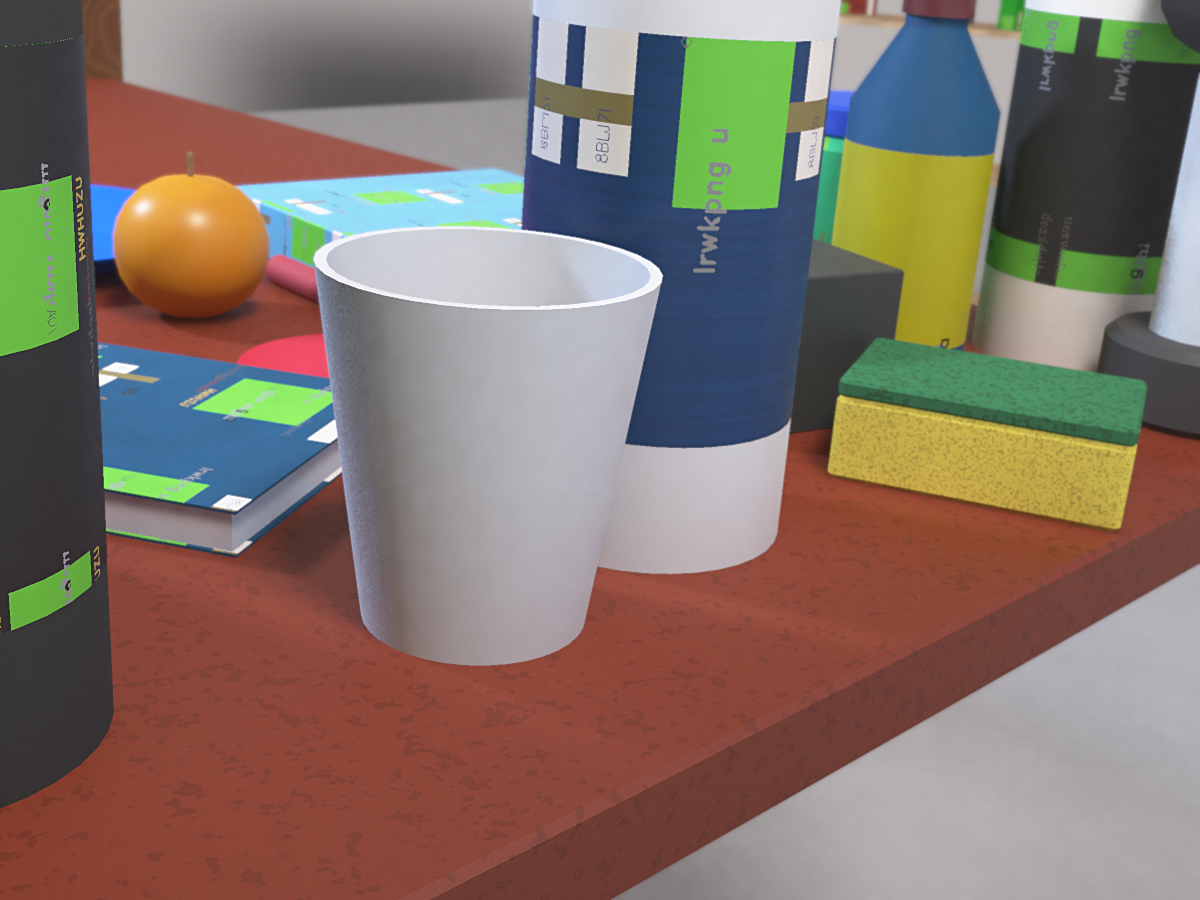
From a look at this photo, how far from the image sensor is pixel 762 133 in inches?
16.23

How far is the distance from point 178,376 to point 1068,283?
38.1 cm

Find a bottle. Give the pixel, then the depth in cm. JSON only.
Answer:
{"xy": [922, 168], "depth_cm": 62.2}

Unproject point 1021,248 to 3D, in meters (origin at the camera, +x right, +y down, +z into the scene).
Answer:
(0.189, -0.090, 0.679)

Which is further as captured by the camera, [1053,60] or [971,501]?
[1053,60]

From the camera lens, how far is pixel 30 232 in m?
0.288

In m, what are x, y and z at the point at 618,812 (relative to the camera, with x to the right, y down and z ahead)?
(0.004, 0.081, 0.340)

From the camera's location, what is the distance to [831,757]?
1.322ft

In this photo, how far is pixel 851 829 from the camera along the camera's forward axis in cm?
150.0

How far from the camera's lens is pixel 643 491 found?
1.452ft

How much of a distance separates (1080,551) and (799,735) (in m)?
0.152

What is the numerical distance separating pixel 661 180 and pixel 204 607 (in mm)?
170

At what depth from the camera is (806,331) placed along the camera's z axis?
1.859ft

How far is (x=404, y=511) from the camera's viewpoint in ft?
1.225

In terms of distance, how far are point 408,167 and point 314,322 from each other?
411 mm

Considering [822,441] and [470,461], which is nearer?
[470,461]

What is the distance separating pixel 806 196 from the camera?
43.4 centimetres

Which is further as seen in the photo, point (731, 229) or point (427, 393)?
point (731, 229)
